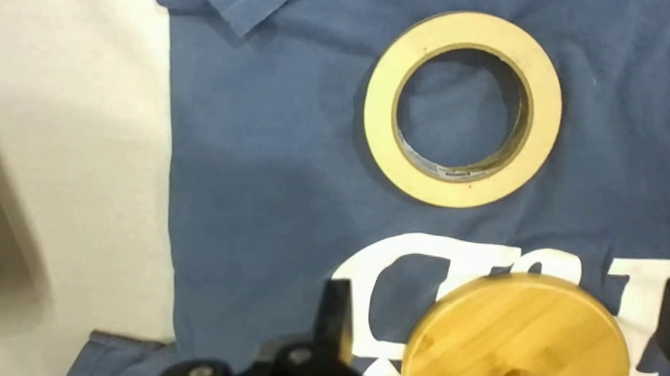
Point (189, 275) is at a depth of 42.2 centimetres.
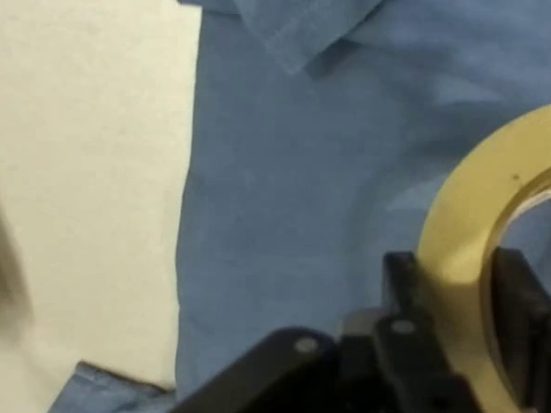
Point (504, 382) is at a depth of 14.6 centimetres.
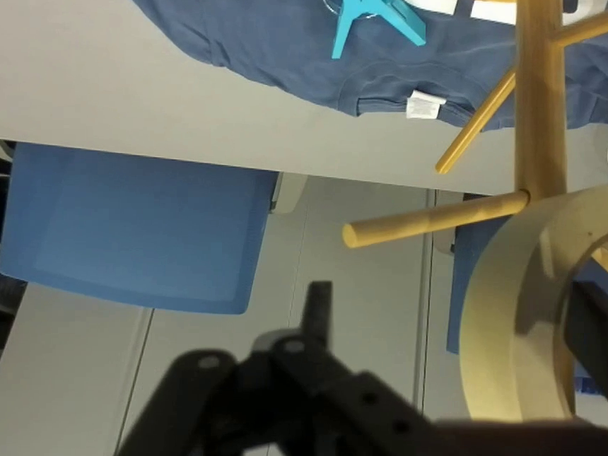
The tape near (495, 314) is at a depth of 16.0 centimetres.
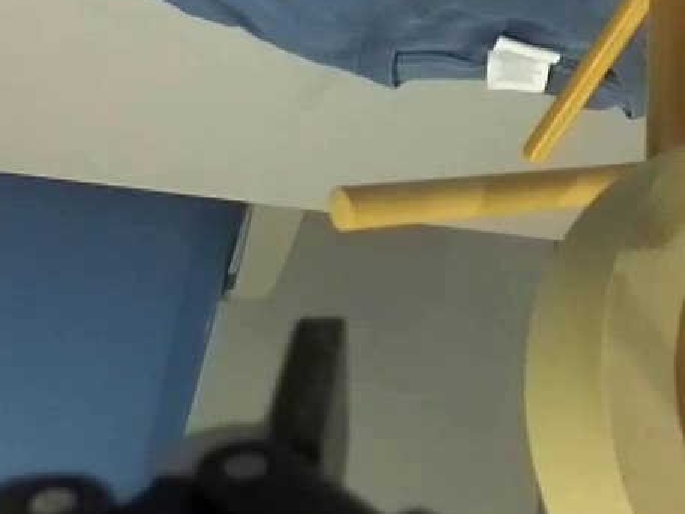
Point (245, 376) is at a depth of 170.9 centimetres.
